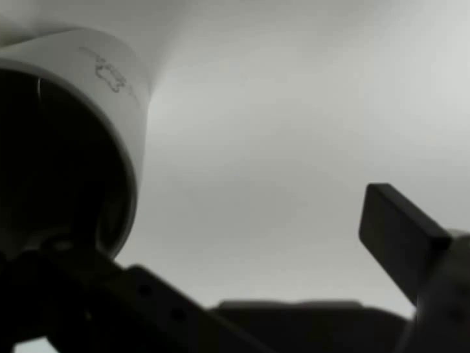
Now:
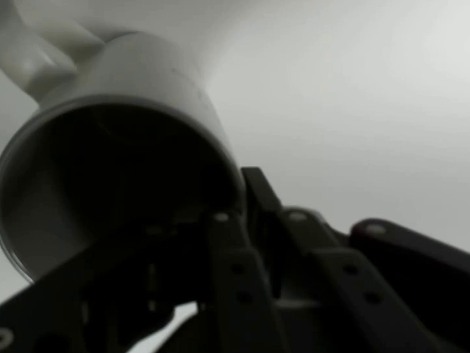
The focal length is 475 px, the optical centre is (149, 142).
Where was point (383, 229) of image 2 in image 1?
on the gripper
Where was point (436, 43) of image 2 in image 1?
out of view
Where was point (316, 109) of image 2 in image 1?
[302, 72]
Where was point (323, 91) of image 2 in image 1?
[308, 52]
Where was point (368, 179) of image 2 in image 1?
[374, 151]
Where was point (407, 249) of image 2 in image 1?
on the gripper
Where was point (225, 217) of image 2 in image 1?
on the gripper
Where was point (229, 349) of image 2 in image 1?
on the gripper
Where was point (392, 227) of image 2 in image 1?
on the gripper
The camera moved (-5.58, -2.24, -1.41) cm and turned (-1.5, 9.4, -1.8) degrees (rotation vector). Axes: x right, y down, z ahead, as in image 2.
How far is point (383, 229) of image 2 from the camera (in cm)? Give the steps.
In image 1: it moves with the camera, so can't triangulate
Depth ≈ 12.0 cm
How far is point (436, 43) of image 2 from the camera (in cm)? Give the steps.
In image 1: out of view, so can't triangulate
Depth ≈ 26.1 cm
